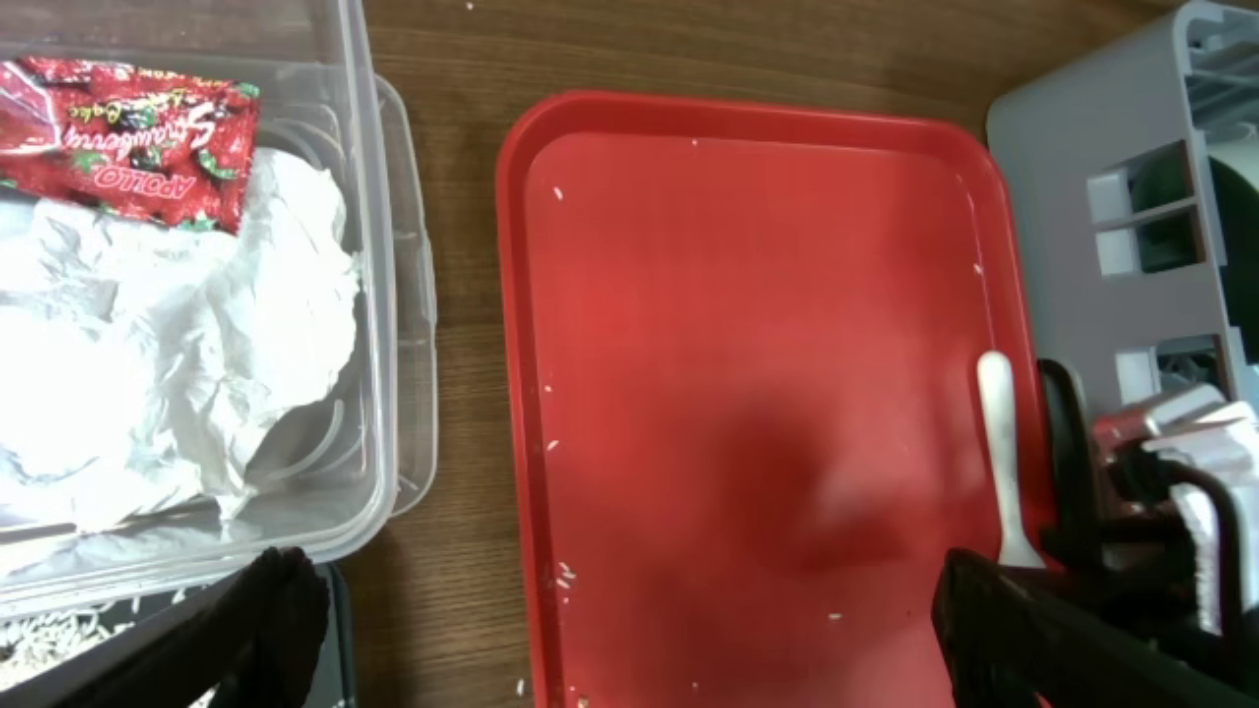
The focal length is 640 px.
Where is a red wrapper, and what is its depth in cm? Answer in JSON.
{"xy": [124, 136], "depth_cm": 22.3}
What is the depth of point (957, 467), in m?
0.35
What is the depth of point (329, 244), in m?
0.24
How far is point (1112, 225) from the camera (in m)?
0.33
